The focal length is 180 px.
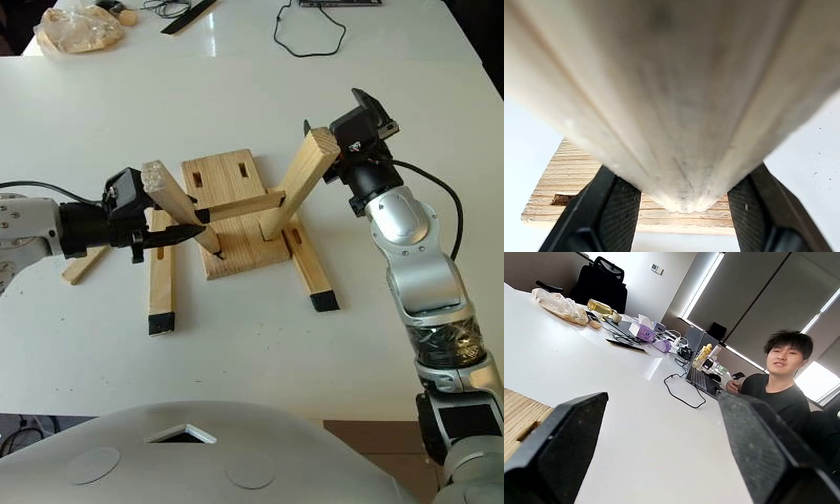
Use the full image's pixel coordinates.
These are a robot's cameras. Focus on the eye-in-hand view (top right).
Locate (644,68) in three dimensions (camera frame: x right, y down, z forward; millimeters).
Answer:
(-6, -12, 38)

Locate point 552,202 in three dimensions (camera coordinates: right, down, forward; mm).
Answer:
(-99, 64, 147)

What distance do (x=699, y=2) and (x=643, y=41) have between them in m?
0.012

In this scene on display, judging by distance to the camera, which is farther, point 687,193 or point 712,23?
point 687,193

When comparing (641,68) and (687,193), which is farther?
(687,193)

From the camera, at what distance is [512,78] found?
1.69 inches

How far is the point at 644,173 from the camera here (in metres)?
0.063

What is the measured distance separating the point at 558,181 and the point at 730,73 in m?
0.178

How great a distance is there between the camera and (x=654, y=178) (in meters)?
0.065

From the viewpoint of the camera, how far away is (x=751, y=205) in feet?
0.199

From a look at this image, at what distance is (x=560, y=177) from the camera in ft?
0.534

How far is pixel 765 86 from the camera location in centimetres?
4.1

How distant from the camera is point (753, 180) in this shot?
6.1cm

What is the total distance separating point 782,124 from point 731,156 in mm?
18

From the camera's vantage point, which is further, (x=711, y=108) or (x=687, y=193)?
(x=687, y=193)

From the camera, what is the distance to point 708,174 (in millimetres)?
63
